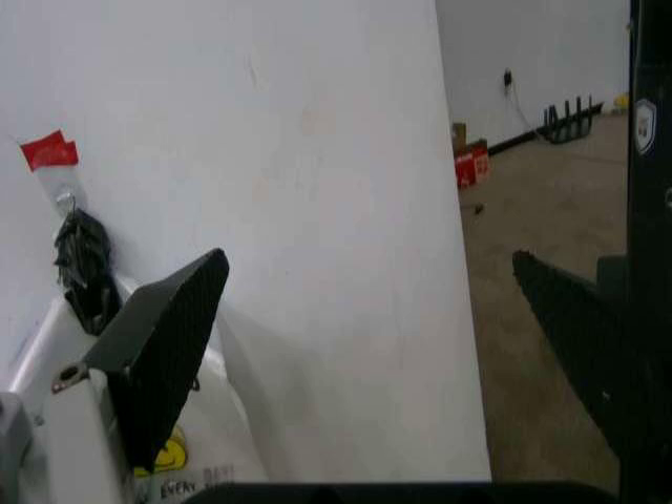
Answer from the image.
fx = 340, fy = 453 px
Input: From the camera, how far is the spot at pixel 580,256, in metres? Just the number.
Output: 1.264
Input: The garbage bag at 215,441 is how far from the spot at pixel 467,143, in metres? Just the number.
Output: 2.515
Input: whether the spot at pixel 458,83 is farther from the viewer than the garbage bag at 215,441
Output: Yes
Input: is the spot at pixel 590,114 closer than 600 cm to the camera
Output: Yes
